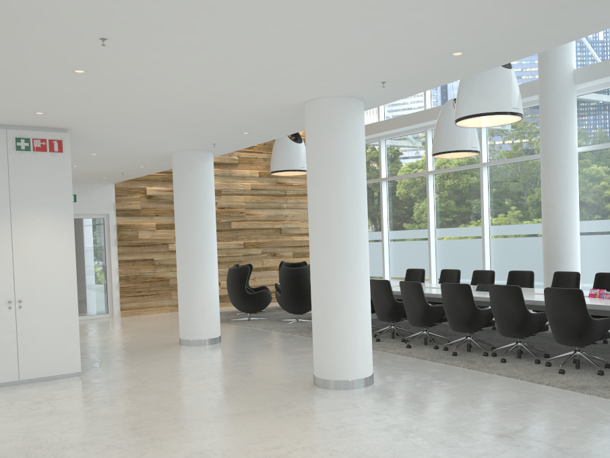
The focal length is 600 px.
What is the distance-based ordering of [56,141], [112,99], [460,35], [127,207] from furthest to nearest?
[127,207]
[56,141]
[112,99]
[460,35]

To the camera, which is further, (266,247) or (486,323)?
(266,247)

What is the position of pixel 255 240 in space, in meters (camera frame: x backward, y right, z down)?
(-15.82, -1.32, 0.31)

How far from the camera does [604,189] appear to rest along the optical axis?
1117cm

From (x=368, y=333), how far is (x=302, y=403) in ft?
3.62

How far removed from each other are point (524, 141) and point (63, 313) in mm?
9650

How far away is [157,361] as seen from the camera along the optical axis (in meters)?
8.29

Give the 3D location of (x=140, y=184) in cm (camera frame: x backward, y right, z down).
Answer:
(-1427, -389, -104)

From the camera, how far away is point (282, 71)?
5374mm

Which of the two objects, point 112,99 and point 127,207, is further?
point 127,207

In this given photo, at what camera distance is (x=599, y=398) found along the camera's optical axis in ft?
18.3

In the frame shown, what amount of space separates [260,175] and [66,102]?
9.79 metres

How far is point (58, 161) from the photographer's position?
7.48 m

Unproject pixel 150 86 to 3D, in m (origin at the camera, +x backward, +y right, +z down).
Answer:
(-5.74, -1.46, -1.34)

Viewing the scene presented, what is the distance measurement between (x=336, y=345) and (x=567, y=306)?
8.56 feet

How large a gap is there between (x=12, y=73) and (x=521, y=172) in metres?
10.3

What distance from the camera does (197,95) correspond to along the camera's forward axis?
6.13 metres

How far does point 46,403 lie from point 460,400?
425 cm

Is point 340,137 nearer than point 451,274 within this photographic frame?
Yes

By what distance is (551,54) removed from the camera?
36.4 ft

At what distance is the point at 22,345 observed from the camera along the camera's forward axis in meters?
7.16

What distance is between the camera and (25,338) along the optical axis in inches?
283

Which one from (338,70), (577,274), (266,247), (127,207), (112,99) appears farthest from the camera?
(266,247)
